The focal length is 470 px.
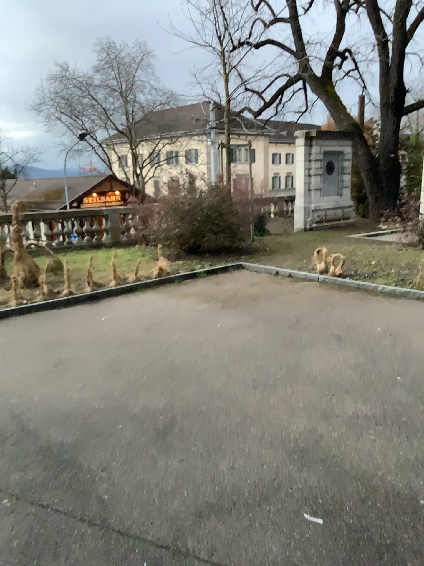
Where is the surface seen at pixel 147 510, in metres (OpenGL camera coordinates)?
(-0.30, -1.10, -2.22)

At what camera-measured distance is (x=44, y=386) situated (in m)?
3.66

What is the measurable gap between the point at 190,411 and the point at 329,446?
3.12 ft

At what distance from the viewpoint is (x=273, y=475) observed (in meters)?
2.45

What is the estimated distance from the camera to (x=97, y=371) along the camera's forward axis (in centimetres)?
391

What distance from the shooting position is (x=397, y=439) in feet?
8.97

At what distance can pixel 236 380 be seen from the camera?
3.65 m

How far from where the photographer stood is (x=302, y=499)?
2.27 metres

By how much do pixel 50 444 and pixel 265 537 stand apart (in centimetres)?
144

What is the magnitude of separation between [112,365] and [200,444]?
152 centimetres

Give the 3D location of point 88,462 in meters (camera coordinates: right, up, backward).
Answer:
(-0.69, -1.03, -2.63)

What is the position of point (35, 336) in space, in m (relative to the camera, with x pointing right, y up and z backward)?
(-1.83, -0.62, -4.89)

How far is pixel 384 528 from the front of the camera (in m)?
2.06

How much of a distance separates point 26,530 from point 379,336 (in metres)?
3.42

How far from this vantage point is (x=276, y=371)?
378 centimetres

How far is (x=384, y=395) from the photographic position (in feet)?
10.8
